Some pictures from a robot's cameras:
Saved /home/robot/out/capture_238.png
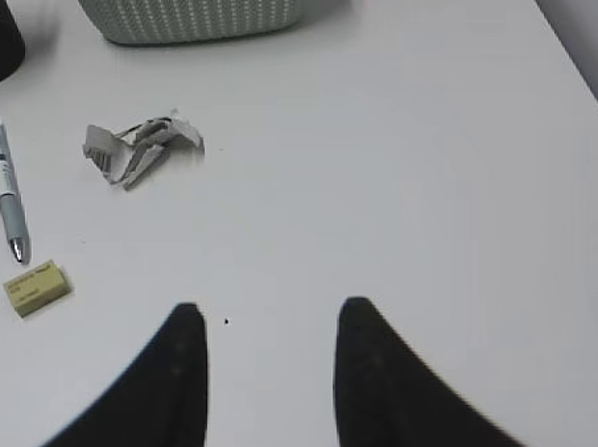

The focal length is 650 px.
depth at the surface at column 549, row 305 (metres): 0.38
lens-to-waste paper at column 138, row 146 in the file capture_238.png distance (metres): 0.43
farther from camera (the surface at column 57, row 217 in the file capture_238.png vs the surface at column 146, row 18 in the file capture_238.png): surface at column 146, row 18 in the file capture_238.png
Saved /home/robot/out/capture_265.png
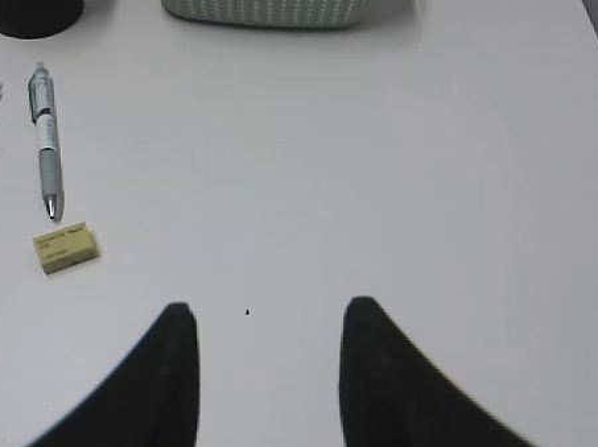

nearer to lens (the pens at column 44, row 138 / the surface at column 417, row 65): pens at column 44, row 138
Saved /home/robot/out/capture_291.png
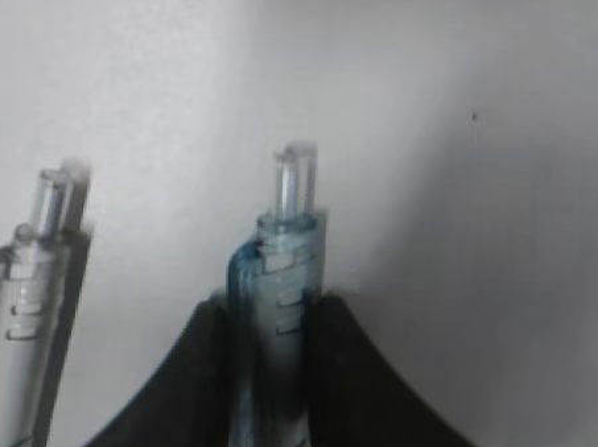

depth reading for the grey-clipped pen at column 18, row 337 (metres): 0.11
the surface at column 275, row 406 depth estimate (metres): 0.11
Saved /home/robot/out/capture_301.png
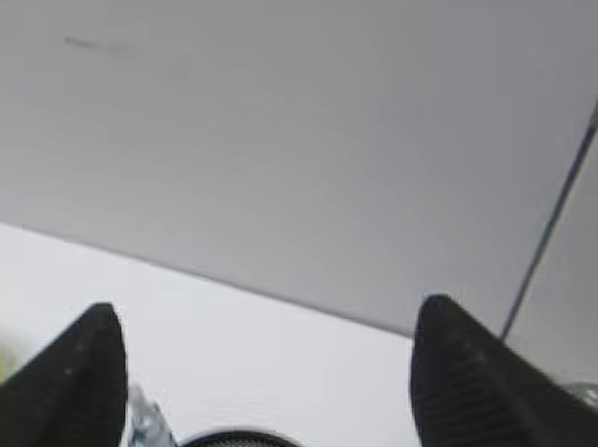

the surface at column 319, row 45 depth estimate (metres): 0.35
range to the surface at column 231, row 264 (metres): 0.49
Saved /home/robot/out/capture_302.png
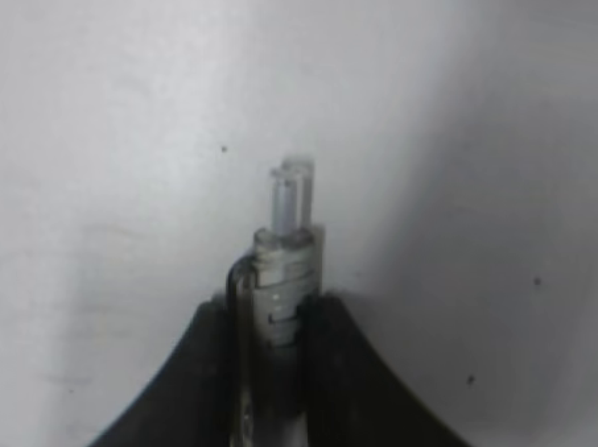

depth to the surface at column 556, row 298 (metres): 0.10
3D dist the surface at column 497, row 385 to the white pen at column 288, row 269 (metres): 0.04
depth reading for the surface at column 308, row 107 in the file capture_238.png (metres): 0.47
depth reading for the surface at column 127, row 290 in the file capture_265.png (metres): 0.37
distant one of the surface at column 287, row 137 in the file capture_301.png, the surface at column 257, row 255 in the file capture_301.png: surface at column 257, row 255 in the file capture_301.png
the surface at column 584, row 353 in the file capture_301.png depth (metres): 0.43
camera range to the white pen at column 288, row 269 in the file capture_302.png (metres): 0.10
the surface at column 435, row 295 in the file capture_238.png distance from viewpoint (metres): 0.38
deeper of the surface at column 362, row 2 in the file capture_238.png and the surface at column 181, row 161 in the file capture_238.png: surface at column 362, row 2 in the file capture_238.png
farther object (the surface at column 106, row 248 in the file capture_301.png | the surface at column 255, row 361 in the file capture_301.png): surface at column 106, row 248 in the file capture_301.png
